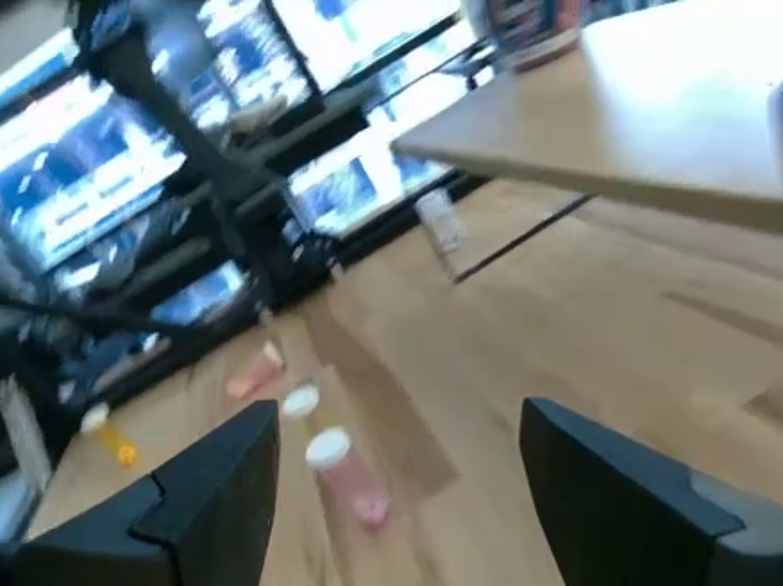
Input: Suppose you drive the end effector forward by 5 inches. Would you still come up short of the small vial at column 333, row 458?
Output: Yep.
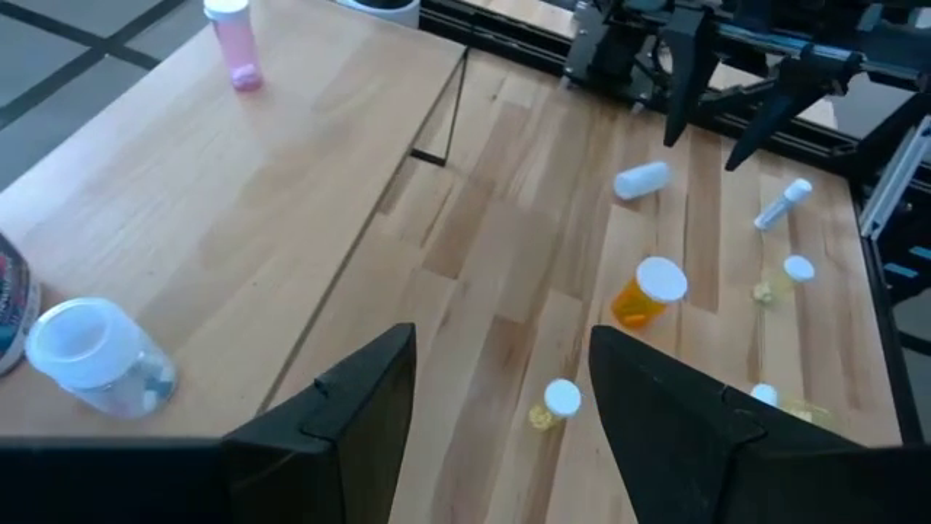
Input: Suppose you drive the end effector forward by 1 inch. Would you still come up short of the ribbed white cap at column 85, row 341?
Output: Yep.
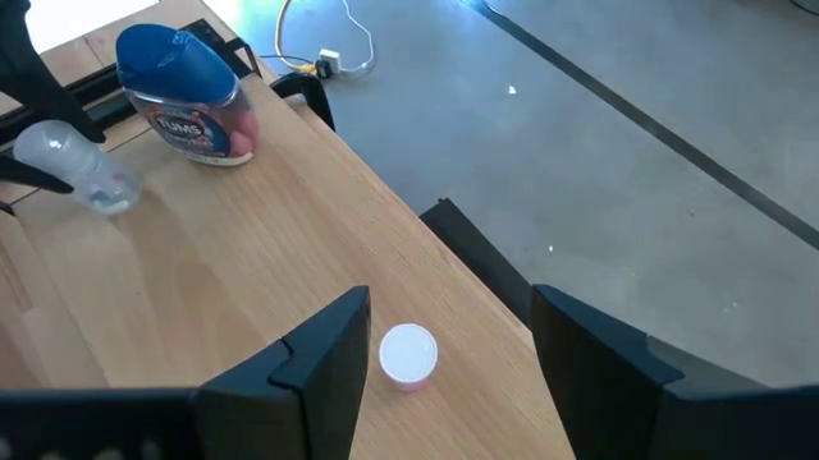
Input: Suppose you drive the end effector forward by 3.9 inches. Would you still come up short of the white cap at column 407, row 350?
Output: Nope.
